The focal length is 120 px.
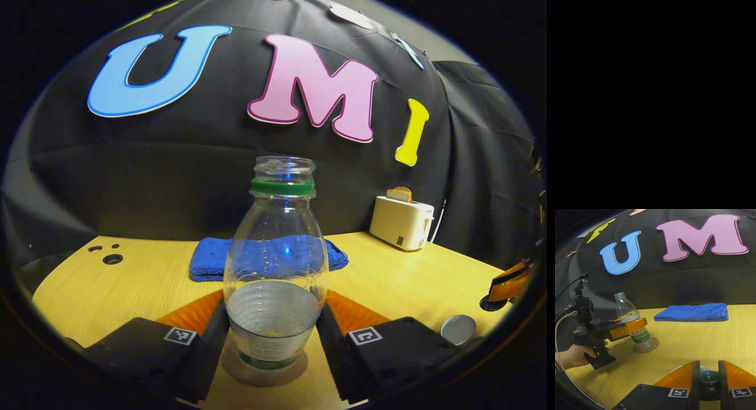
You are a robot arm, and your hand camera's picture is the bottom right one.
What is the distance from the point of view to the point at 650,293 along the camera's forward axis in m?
0.727

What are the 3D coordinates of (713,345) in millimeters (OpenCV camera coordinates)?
(163, 121, 303)

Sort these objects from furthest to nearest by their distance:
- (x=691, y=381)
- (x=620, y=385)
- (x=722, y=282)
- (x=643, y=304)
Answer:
(x=643, y=304)
(x=722, y=282)
(x=620, y=385)
(x=691, y=381)

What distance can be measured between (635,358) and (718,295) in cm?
49.9

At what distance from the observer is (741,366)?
0.618 ft

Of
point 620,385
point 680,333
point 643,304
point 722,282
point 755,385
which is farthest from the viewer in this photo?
point 643,304

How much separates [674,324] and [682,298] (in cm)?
19.8

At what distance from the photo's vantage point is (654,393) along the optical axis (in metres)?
0.066

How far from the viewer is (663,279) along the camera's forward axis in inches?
24.61

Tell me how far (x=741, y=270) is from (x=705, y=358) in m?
0.457

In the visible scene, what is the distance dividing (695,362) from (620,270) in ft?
2.302

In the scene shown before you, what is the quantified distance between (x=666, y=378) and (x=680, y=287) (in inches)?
22.32

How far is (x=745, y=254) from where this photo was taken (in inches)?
14.03

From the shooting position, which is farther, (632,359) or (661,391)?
(632,359)

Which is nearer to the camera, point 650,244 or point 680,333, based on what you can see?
point 680,333

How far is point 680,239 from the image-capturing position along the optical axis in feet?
1.494

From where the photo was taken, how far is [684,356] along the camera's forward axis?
0.995 ft

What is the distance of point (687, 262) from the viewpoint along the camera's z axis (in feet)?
1.679

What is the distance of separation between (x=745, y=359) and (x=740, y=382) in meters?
0.213

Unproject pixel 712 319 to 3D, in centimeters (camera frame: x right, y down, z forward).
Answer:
(23.2, 4.4, 45.0)

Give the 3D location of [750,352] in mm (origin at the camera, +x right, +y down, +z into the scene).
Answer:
(232, 128, 214)

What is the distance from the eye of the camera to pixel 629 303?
0.364 m

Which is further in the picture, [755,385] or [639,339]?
[639,339]
